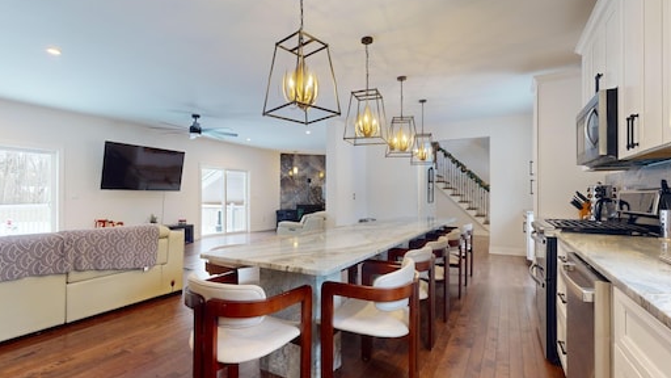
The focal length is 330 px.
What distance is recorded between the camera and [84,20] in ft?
9.36

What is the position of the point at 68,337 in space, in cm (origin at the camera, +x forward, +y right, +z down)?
(264, -214, 119)

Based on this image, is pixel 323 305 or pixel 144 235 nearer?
pixel 323 305

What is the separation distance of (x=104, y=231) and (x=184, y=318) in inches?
42.7

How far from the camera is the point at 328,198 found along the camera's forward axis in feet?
21.2

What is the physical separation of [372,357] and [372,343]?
0.56 feet

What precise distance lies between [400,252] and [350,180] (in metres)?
4.26

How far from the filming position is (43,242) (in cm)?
265

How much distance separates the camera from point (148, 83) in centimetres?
445

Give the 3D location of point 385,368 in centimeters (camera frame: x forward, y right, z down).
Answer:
(219, 33, 119)

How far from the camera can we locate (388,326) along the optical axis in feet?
5.82

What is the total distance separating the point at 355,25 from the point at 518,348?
2886 millimetres

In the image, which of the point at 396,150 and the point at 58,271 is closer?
the point at 58,271

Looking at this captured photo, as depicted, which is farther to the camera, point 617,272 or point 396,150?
point 396,150

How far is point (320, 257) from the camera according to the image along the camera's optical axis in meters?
1.84

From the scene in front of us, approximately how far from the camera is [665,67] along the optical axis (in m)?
1.49

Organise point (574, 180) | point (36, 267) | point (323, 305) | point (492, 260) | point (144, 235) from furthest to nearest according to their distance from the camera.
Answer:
point (492, 260) → point (574, 180) → point (144, 235) → point (36, 267) → point (323, 305)

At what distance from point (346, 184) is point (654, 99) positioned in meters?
5.30

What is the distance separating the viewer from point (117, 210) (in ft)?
22.1

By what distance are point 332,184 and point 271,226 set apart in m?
5.09

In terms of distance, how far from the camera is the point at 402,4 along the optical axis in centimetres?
259

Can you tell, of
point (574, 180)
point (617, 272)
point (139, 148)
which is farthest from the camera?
point (139, 148)

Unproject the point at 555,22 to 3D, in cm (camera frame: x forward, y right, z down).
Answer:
(290, 188, -142)
